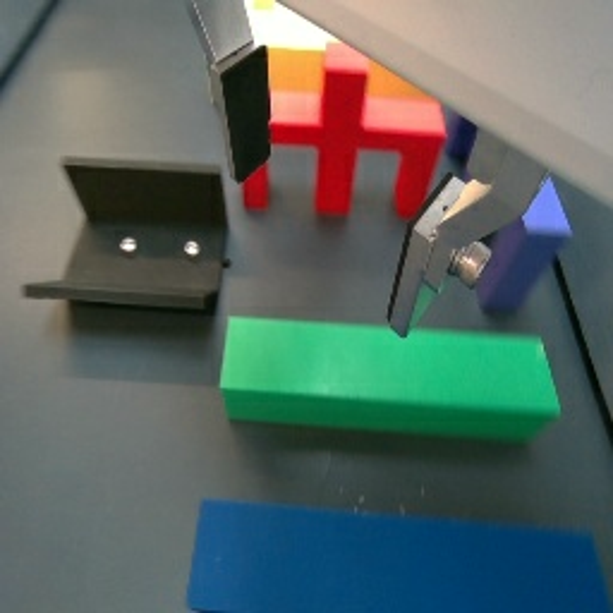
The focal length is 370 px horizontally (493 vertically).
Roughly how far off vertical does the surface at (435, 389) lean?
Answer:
90 deg
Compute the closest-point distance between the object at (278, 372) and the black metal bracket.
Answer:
21 mm
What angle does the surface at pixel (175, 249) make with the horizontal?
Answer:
0 deg
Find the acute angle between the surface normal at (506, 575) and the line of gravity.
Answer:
0 deg
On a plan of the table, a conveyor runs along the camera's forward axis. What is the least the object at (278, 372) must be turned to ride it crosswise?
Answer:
2 deg
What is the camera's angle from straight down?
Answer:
34 deg
